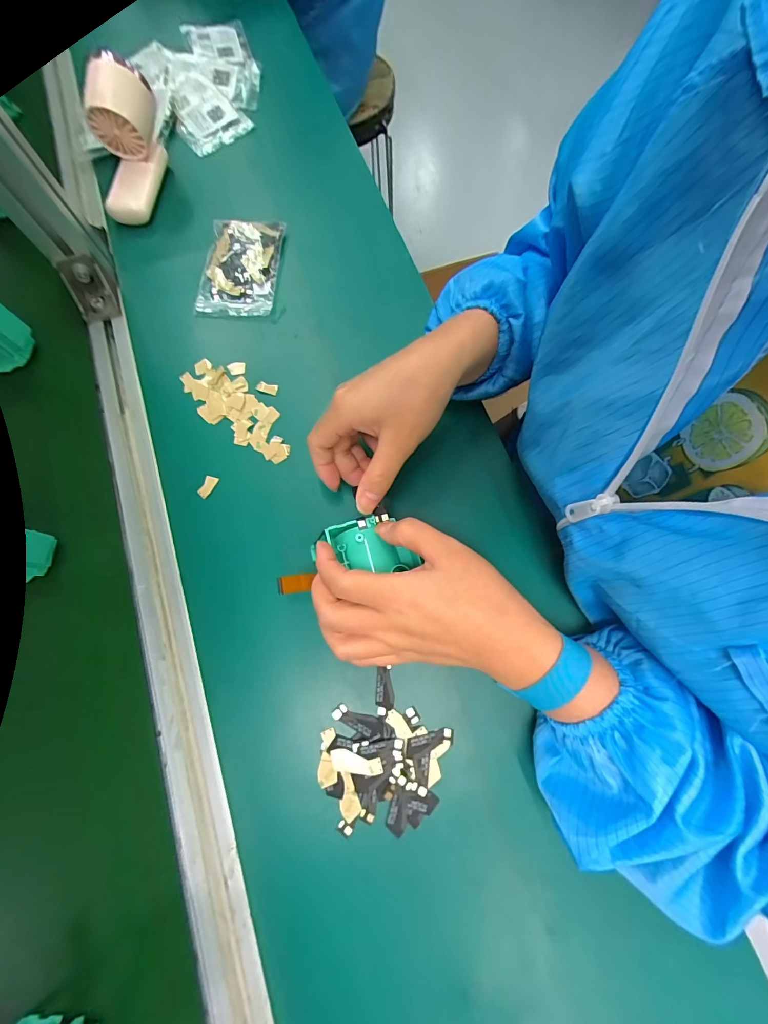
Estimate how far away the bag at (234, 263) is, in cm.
39.7
